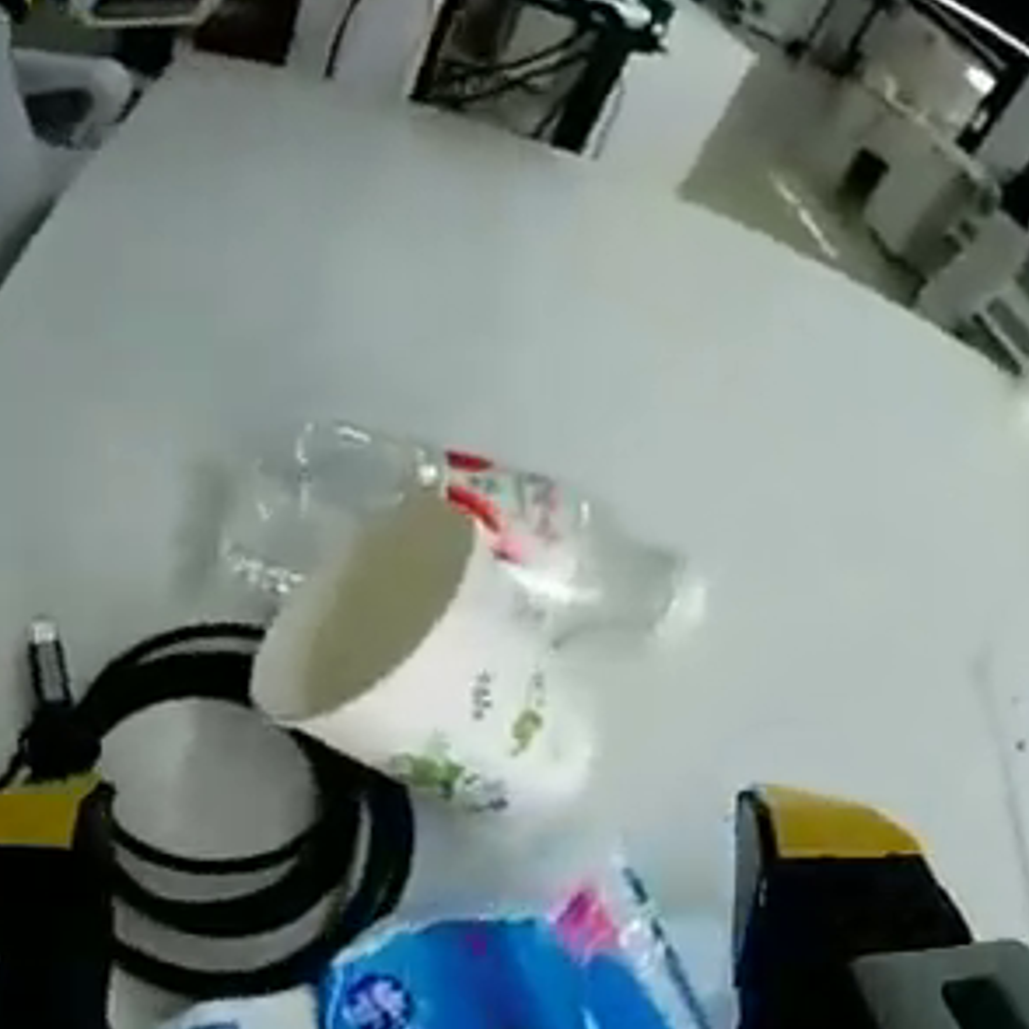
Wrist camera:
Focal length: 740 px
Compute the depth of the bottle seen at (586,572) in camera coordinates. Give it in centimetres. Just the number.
23.7
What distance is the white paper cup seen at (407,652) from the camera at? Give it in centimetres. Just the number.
15.8
